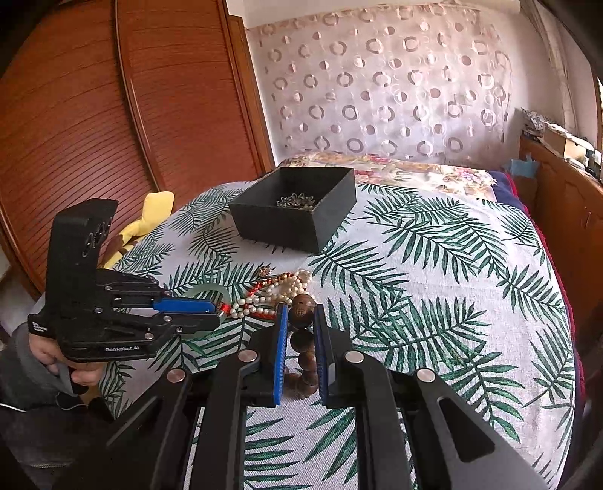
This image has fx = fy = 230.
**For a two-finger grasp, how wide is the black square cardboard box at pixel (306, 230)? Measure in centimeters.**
15.7 cm

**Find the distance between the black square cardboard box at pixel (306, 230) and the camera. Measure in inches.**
9.6 in

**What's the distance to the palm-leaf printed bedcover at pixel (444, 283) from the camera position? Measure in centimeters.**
19.0 cm

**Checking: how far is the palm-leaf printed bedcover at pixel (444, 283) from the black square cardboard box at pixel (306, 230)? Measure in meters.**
0.152 m

